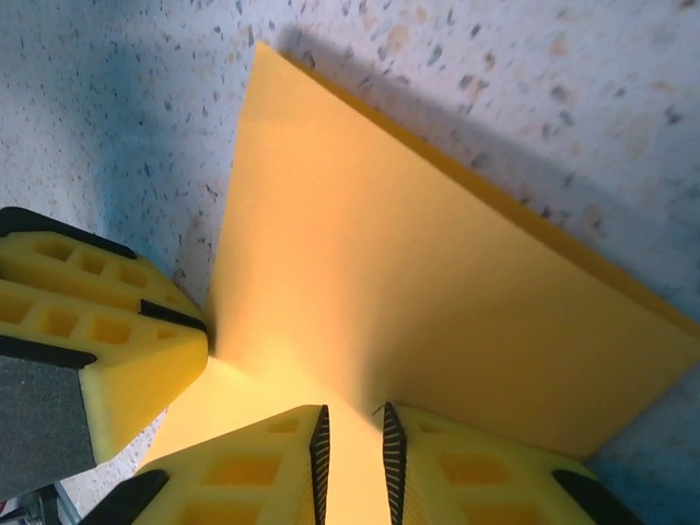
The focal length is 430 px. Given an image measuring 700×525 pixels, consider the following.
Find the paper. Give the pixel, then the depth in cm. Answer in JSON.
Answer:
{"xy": [416, 273], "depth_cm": 8.1}

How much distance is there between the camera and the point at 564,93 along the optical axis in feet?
0.205

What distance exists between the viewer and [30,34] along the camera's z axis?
203 mm

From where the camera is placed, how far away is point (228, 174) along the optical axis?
0.119 m

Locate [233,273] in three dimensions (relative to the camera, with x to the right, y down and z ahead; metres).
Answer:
(-0.034, 0.002, 0.123)

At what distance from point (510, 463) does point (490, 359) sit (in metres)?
0.017

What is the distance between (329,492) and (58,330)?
82 millimetres

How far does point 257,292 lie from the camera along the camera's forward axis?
11.6cm

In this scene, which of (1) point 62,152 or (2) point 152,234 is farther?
(1) point 62,152

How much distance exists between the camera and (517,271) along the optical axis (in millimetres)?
68

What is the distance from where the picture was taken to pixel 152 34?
13.3cm

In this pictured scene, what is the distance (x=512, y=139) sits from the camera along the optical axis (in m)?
0.068

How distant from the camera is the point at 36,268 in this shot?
11.9 cm

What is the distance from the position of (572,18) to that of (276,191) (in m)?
0.068

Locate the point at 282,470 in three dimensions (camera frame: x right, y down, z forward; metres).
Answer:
(-0.010, 0.031, 0.064)

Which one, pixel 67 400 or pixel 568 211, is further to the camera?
pixel 67 400

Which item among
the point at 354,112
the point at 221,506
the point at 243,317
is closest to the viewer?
the point at 221,506

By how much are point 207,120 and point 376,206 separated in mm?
66
